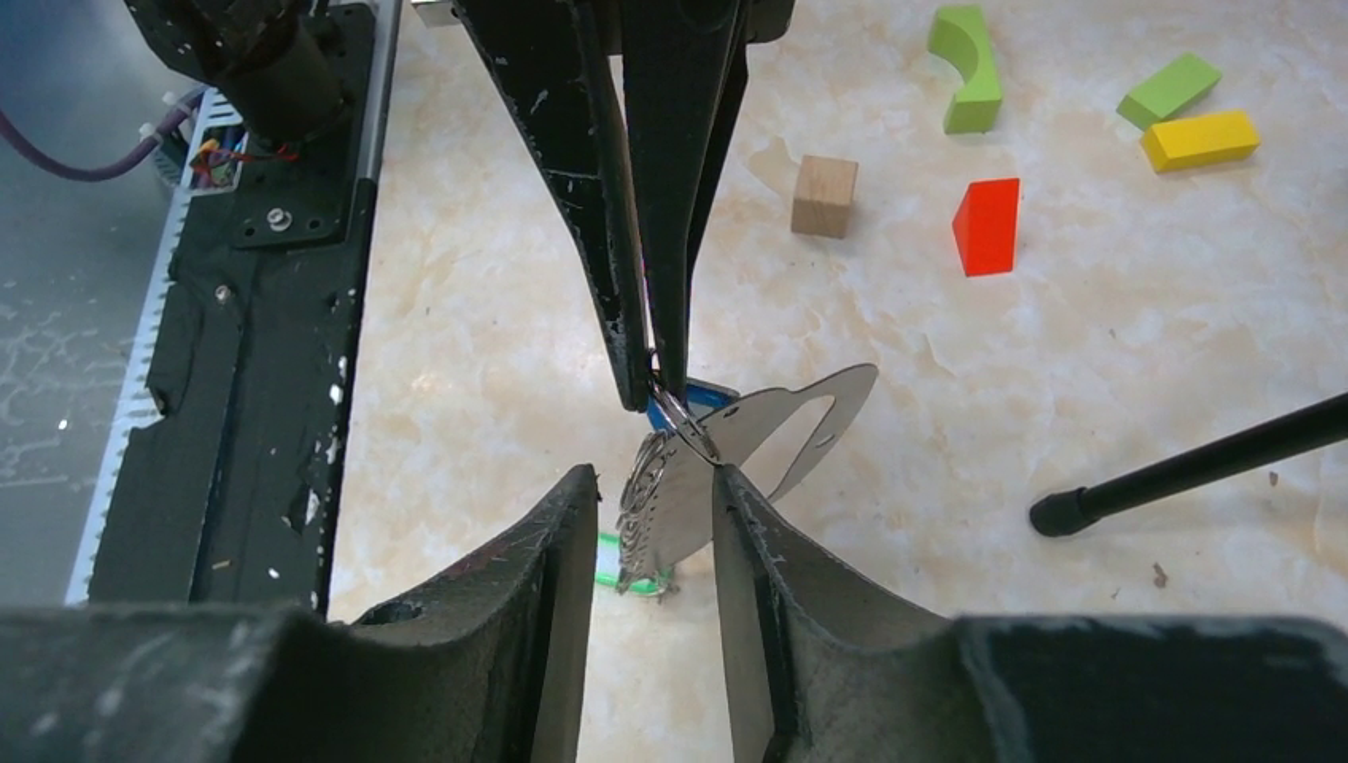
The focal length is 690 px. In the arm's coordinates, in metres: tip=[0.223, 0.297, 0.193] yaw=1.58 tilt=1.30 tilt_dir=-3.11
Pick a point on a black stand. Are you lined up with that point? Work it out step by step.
Black stand: at (1312, 428)
Going straight down, the gripper lands at: (664, 510)
Offset right in the picture ≈ 0.203 m
Offset up in the picture ≈ 0.034 m
Picture right, in the arm's axes = (cos(yaw), sin(yaw)) = (cos(1.58), sin(1.58)) = (-0.009, 1.000)
Picture up, in the arm's axes = (-sin(yaw), cos(yaw)) = (-1.000, -0.009)
Move = offset right × picture right + offset up × picture up = 0.203 × (-0.009, 1.000) + 0.034 × (-1.000, -0.009) = (-0.036, 0.203) m
Goal = tip + move = (0.223, 0.297) + (-0.036, 0.203) = (0.187, 0.500) m
Length of the move = √((-0.036)² + 0.203²) = 0.206 m
Lined up (within 0.02 m)? 0.206 ≥ 0.02, so no
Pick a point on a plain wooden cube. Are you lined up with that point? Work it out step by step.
Plain wooden cube: at (825, 183)
Going straight down, the gripper lands at: (664, 510)
Offset right in the picture ≈ 0.075 m
Offset up in the picture ≈ 0.202 m
Picture right, in the arm's axes = (cos(yaw), sin(yaw)) = (cos(1.58), sin(1.58)) = (-0.009, 1.000)
Picture up, in the arm's axes = (-sin(yaw), cos(yaw)) = (-1.000, -0.009)
Move = offset right × picture right + offset up × picture up = 0.075 × (-0.009, 1.000) + 0.202 × (-1.000, -0.009) = (-0.203, 0.073) m
Goal = tip + move = (0.223, 0.297) + (-0.203, 0.073) = (0.020, 0.370) m
Length of the move = √((-0.203)² + 0.073²) = 0.216 m
Lined up (within 0.02 m)? 0.216 ≥ 0.02, so no
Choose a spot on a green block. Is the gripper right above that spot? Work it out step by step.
Green block: at (1186, 80)
Going straight down, the gripper lands at: (664, 510)
Offset right in the picture ≈ 0.287 m
Offset up in the picture ≈ 0.275 m
Picture right, in the arm's axes = (cos(yaw), sin(yaw)) = (cos(1.58), sin(1.58)) = (-0.009, 1.000)
Picture up, in the arm's axes = (-sin(yaw), cos(yaw)) = (-1.000, -0.009)
Move = offset right × picture right + offset up × picture up = 0.287 × (-0.009, 1.000) + 0.275 × (-1.000, -0.009) = (-0.278, 0.285) m
Goal = tip + move = (0.223, 0.297) + (-0.278, 0.285) = (-0.055, 0.582) m
Length of the move = √((-0.278)² + 0.285²) = 0.398 m
Lined up (within 0.02 m)? 0.398 ≥ 0.02, so no
